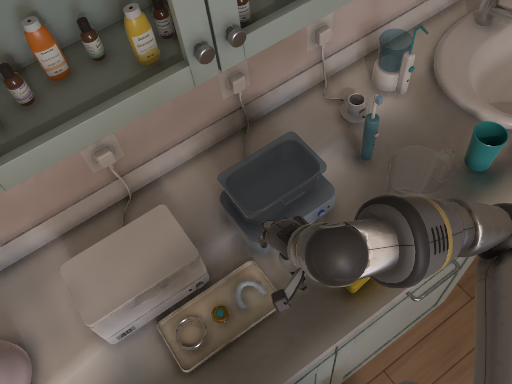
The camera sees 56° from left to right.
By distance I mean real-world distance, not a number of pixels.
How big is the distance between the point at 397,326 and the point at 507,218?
935 millimetres

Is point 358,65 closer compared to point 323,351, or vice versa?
point 323,351

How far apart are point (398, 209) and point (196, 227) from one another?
0.610 metres

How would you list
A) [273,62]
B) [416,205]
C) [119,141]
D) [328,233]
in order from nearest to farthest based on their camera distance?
[328,233] < [416,205] < [119,141] < [273,62]

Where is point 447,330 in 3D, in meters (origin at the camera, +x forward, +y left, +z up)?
(1.750, -0.703, -0.509)

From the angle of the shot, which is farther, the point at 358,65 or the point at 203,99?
the point at 358,65

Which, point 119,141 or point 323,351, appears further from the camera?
point 119,141

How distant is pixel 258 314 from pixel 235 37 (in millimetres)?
549

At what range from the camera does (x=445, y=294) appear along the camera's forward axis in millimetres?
1597

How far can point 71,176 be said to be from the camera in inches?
39.86

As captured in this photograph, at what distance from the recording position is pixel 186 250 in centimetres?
91.5

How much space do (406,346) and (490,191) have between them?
34.25 inches

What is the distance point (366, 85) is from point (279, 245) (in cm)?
76.2

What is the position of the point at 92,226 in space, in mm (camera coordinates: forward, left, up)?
(1114, 382, -81)

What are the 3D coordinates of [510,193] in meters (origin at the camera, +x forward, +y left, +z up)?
(1.062, -0.568, -0.003)

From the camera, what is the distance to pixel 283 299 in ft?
1.842

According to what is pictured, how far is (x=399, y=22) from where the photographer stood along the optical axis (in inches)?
51.99

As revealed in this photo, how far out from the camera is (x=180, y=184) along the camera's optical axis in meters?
1.156

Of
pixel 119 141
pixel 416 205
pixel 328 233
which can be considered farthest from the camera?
pixel 119 141

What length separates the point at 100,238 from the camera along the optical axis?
3.592 ft

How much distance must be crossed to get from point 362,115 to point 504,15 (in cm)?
47.8

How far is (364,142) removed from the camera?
1091 millimetres

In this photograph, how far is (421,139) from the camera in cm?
116.3
